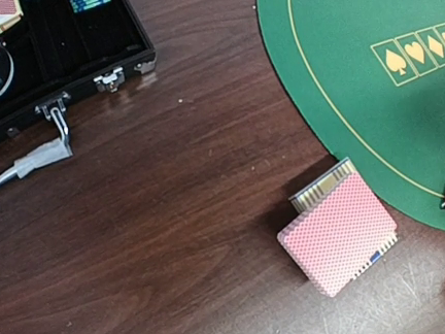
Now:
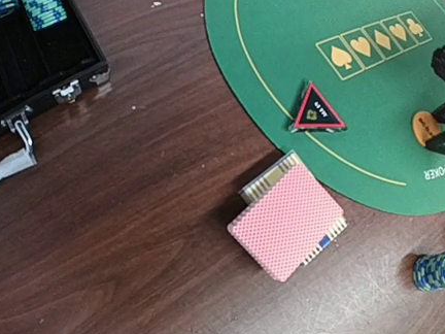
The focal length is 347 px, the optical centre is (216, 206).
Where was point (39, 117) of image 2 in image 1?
[77, 104]
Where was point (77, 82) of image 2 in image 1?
[121, 70]
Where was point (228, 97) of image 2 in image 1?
[281, 96]
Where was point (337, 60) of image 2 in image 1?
[391, 64]
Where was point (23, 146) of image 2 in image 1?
[58, 136]
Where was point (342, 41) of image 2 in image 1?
[396, 45]
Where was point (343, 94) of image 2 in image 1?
[397, 101]
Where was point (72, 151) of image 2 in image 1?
[112, 143]
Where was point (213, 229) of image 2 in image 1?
[260, 236]
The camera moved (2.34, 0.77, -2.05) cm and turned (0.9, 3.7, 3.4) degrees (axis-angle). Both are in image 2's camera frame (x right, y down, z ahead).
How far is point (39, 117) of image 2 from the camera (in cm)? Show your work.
In image 1: (77, 104)
Lens distortion: too large to triangulate
Depth ≈ 30.9 cm
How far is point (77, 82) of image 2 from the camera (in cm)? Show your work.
In image 1: (121, 70)
Lens distortion: too large to triangulate
Depth ≈ 29.3 cm
